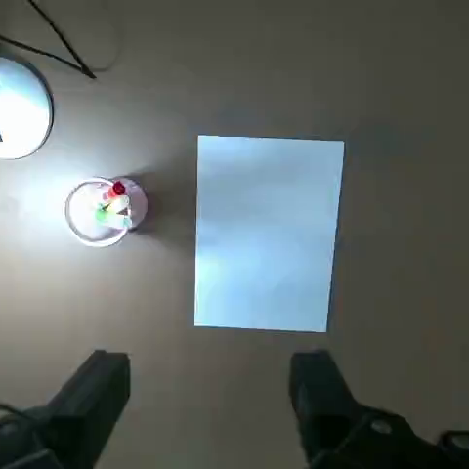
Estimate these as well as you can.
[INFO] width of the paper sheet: 21.2 cm
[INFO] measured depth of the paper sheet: 57.6 cm
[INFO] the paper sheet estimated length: 29.9 cm
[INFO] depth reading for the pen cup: 52.7 cm
